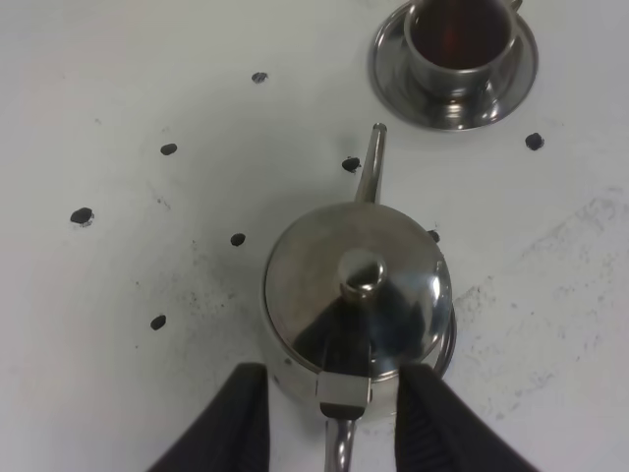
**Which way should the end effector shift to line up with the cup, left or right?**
Right.

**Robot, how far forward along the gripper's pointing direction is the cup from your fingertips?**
27.5 centimeters.

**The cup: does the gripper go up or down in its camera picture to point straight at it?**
Up.

